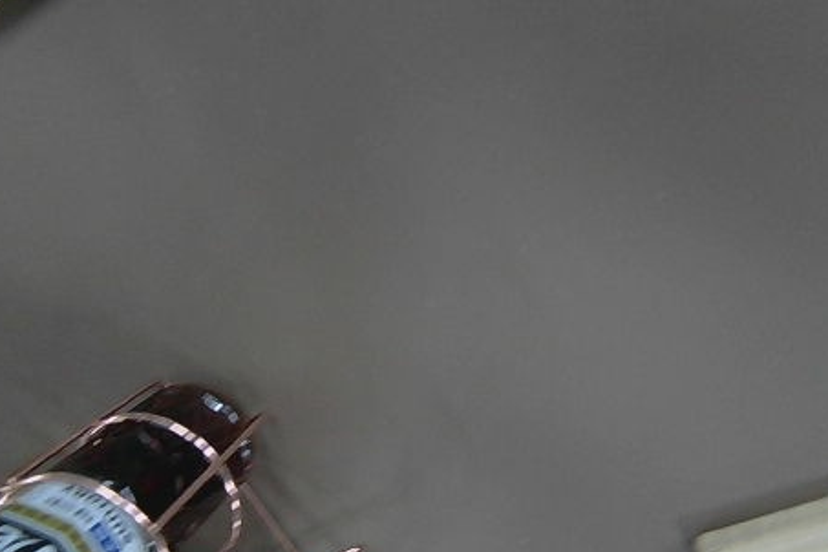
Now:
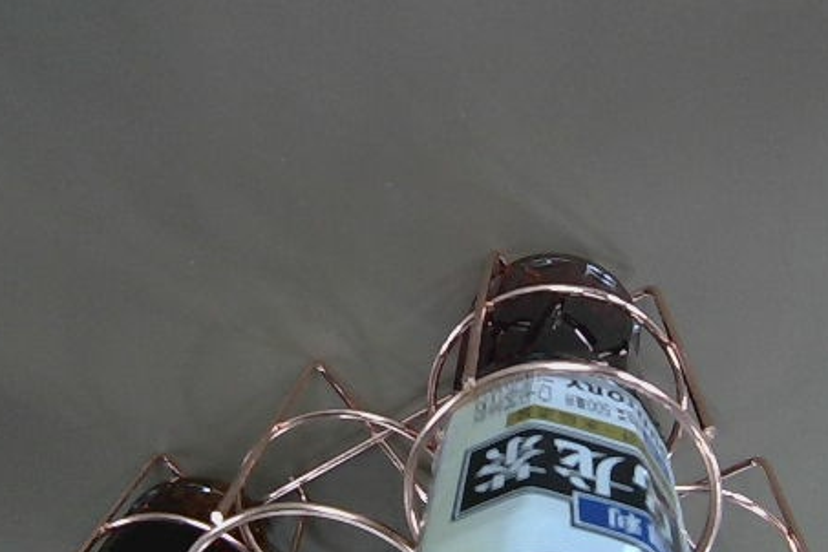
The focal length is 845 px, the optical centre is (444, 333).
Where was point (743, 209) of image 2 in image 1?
[328, 361]
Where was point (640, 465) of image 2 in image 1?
[52, 545]
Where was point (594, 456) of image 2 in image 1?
[19, 537]
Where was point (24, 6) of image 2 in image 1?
out of view
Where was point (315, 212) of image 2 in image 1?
[40, 343]
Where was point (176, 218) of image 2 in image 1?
out of view
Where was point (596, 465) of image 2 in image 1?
[12, 543]
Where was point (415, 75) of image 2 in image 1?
[92, 258]
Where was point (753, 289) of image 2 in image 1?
[349, 419]
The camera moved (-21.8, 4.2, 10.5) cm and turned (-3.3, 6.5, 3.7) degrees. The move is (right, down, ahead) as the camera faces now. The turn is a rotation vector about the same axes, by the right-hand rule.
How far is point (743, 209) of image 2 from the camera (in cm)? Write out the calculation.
Match in image 1: (328, 361)
Lens distortion: small
Without the rotation = (328, 361) rotated by (3.3, -6.5, -3.7) degrees = (229, 323)
Disparity in x = 229 - 743 = -514 px
Pixels from centre = 229 - 444 = -215 px
Depth = (focal length * move right - pixels from centre * move ahead) / disparity = (845 * (-21.8) - (-215) * 10.5) / (-514) = (-18421 - (-2257.5)) / (-514) = -16163.5 / (-514) = 31.4 cm
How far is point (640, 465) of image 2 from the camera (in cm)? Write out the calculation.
Match in image 1: (52, 545)
Lens distortion: small
Without the rotation = (52, 545) rotated by (3.3, -6.5, -3.7) degrees = (-51, 534)
Disparity in x = -51 - 640 = -691 px
Pixels from centre = -51 - 444 = -495 px
Depth = (focal length * move right - pixels from centre * move ahead) / disparity = (845 * (-21.8) - (-495) * 10.5) / (-691) = (-18421 - (-5197.5)) / (-691) = -13223.5 / (-691) = 19.1 cm
